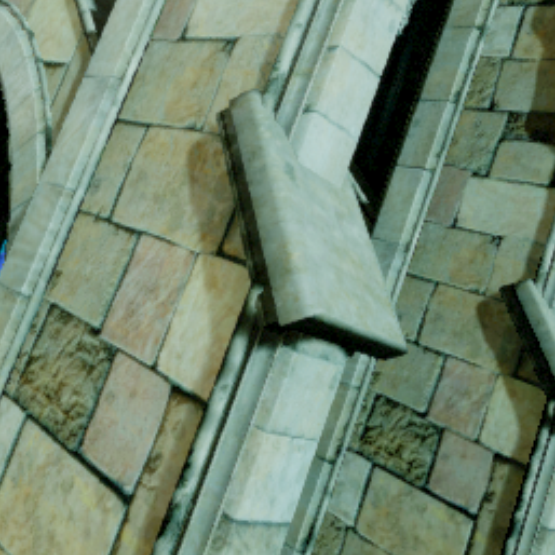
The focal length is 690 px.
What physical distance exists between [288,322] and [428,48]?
12.2 metres

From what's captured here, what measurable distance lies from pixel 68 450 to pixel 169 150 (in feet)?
6.12

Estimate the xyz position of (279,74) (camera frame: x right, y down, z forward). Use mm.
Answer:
(3, -1146, 3723)

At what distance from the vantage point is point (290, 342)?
3.47m

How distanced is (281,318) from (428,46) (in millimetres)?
12217

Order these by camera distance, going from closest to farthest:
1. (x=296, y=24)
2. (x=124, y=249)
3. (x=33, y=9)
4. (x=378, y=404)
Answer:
(x=296, y=24) → (x=124, y=249) → (x=33, y=9) → (x=378, y=404)

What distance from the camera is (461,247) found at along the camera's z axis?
759 centimetres

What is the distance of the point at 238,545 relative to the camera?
3.50 m

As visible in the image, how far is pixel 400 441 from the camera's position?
7.53m

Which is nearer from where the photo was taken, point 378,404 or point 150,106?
point 150,106

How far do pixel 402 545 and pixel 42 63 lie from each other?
18.7 feet

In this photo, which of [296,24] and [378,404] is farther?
[378,404]

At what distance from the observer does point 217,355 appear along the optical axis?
11.7ft

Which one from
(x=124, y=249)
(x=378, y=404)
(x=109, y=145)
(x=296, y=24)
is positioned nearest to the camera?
(x=296, y=24)

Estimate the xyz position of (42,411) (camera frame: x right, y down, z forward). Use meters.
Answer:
(-1.47, 0.79, 4.36)

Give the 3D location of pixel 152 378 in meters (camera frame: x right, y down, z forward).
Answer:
(-0.69, 0.52, 3.83)

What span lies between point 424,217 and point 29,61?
4.55 metres

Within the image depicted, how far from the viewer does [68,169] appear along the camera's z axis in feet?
15.7

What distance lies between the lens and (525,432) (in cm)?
680

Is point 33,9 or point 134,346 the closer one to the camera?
point 134,346

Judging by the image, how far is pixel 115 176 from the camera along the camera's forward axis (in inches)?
179

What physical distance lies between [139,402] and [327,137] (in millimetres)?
1791

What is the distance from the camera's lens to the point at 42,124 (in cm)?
542
